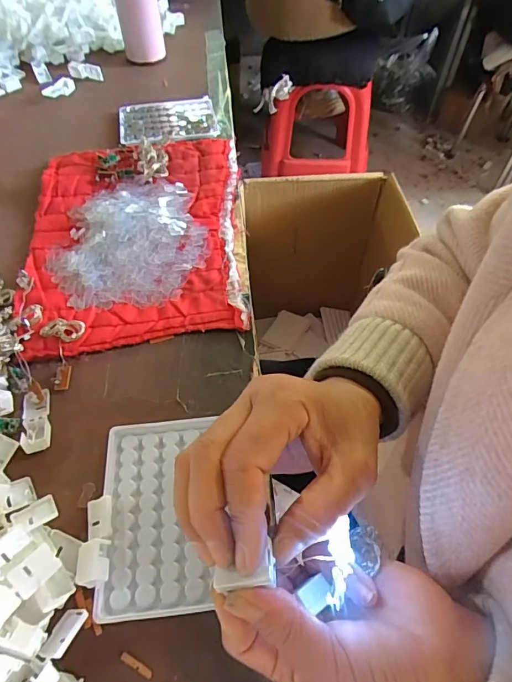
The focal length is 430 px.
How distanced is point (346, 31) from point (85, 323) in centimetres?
125.7

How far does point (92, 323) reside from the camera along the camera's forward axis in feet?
1.30

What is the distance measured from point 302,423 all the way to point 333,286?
37.68 inches

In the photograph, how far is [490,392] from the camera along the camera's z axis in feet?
0.64

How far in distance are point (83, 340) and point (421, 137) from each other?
1944 millimetres

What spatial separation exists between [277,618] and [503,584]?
0.371 feet

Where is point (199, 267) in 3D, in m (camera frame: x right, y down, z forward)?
(-0.058, -0.075, 0.437)

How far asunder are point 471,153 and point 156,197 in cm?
172.5

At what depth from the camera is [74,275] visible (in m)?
0.42

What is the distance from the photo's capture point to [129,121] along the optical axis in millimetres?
586

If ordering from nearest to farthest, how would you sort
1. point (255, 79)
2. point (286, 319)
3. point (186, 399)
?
point (186, 399)
point (286, 319)
point (255, 79)

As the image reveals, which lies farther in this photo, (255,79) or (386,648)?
(255,79)

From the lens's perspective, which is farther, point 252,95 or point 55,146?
point 252,95

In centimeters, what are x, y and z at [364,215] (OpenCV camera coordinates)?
(24.3, -28.2, 96.1)

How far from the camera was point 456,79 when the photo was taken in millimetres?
1797

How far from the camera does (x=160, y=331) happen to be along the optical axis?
393mm

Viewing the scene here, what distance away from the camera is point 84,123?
1.989ft

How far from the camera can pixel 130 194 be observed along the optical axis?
1.601 ft

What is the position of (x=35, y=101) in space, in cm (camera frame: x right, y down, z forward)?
(-32.5, -35.2, 63.2)

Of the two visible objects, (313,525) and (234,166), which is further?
(234,166)

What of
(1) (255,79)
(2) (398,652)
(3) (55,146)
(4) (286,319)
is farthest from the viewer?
(1) (255,79)

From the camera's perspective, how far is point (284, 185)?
88.3cm

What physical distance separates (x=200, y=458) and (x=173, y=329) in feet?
0.70
